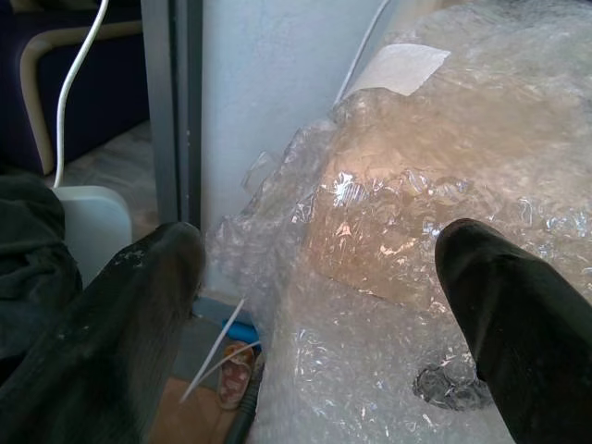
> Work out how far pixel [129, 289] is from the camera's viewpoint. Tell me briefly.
6.5 centimeters.
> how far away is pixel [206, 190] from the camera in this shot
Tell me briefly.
82.5 centimeters from the camera.
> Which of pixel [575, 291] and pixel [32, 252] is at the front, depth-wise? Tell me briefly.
It looks like pixel [575, 291] is nearer.
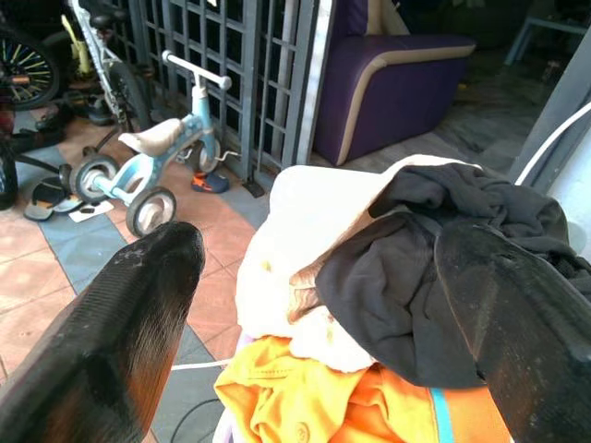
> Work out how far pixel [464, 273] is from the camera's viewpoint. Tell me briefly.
8.7 centimeters.
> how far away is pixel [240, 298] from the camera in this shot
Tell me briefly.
29.6 centimeters from the camera.
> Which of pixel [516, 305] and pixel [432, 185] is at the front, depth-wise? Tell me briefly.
It looks like pixel [516, 305] is nearer.
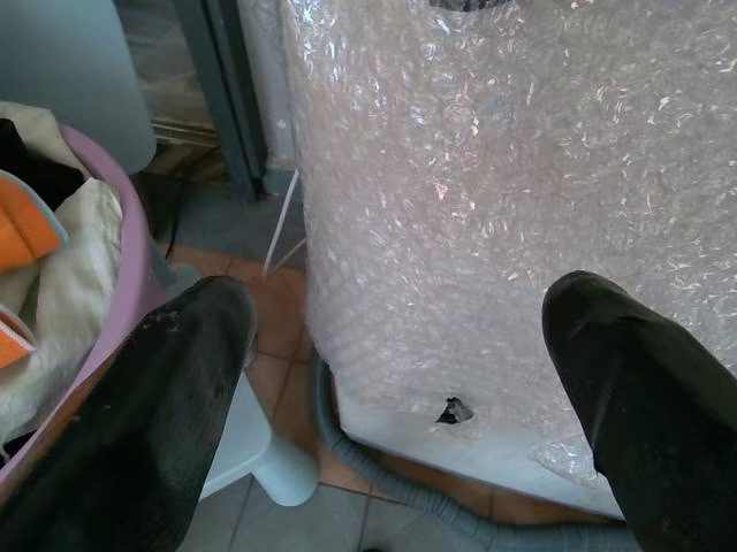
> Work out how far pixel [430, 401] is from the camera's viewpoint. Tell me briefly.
28.6 centimeters.
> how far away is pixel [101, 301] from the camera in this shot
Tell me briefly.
23.9 centimeters from the camera.
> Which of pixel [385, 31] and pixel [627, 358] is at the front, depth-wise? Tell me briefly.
It looks like pixel [627, 358] is nearer.
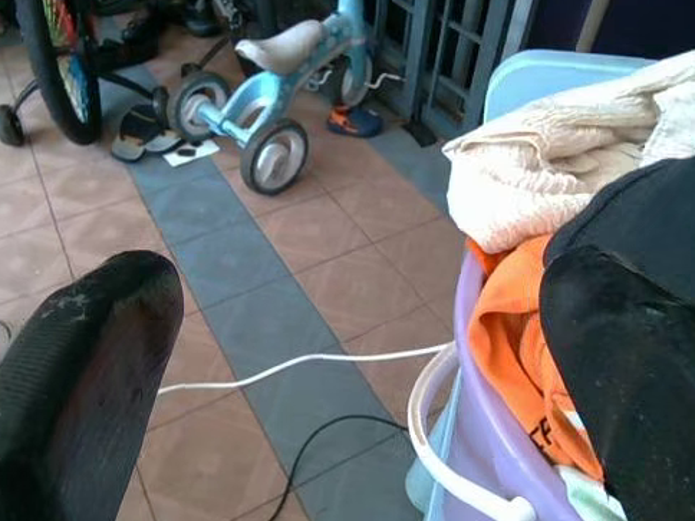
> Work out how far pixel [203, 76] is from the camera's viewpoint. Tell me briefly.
133.3 centimeters.
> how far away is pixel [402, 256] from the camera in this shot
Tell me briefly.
118.2 centimeters from the camera.
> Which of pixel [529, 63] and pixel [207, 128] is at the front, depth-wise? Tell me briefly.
It looks like pixel [529, 63] is nearer.
